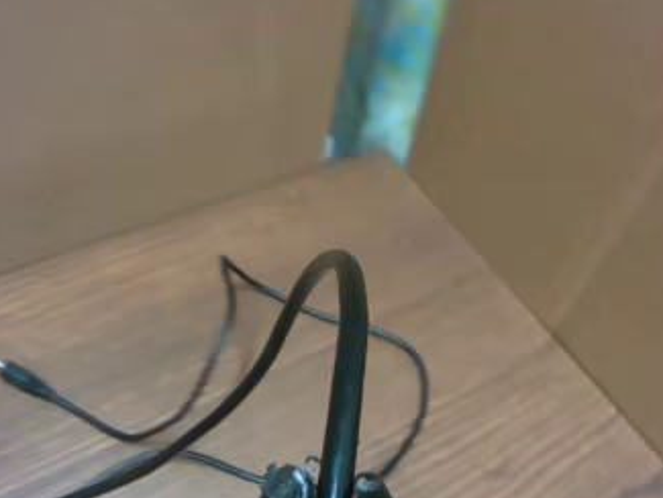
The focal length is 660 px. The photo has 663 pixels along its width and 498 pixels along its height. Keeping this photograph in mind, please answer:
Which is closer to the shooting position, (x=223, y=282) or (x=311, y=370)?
(x=311, y=370)

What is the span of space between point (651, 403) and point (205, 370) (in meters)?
0.330

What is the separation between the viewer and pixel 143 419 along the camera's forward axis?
0.457 meters

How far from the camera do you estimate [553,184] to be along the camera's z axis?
0.492 metres

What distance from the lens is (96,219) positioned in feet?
1.731

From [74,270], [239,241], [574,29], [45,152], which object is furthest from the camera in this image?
[239,241]

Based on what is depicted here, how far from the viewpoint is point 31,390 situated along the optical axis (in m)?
0.459

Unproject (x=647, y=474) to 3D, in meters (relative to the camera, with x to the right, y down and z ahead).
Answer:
(0.231, 0.165, 0.473)

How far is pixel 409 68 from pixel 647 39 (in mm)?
243

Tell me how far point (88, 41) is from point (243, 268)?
0.695ft

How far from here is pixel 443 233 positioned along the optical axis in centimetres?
60.2

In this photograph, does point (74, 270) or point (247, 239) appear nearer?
point (74, 270)

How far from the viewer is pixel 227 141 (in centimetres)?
54.8

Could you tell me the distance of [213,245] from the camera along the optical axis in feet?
1.840

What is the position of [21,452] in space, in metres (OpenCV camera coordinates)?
(-0.203, 0.133, 0.434)

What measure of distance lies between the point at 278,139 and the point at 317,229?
0.279ft

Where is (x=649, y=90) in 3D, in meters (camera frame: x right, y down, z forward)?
(0.193, -0.096, 0.396)

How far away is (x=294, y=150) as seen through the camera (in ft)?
1.971

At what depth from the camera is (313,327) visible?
52.1 cm

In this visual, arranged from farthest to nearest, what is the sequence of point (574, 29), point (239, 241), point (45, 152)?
point (239, 241)
point (45, 152)
point (574, 29)

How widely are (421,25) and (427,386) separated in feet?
0.982

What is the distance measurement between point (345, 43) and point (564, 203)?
0.709ft

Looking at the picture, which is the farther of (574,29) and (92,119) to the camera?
(92,119)
